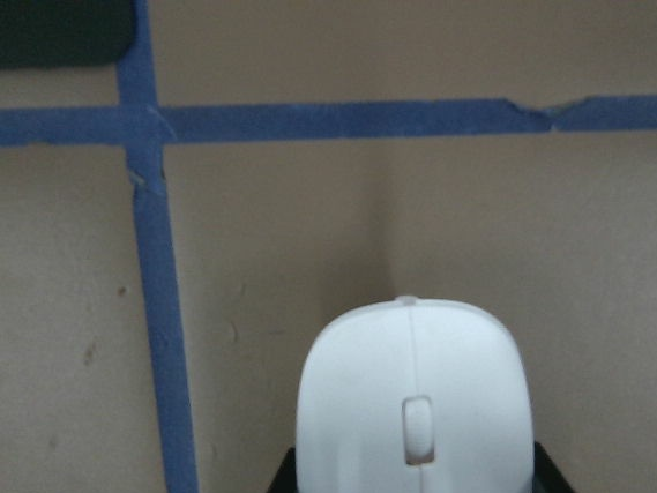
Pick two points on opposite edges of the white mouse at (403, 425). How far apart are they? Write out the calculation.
Real span ≈ 6.2 cm
Endpoints: (297, 425), (531, 425)
Apparent span = 531 - 297 = 234 px
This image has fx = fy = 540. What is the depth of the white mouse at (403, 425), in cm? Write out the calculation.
Distance = focal length * real span / apparent span = 540 * 6.2 / 234 = 14.3 cm
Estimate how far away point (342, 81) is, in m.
0.171
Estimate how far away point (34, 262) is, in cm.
17.6
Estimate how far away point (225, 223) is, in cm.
17.6
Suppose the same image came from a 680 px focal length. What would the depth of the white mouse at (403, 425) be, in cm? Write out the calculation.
Distance = focal length * real span / apparent span = 680 * 6.2 / 234 = 18.0 cm
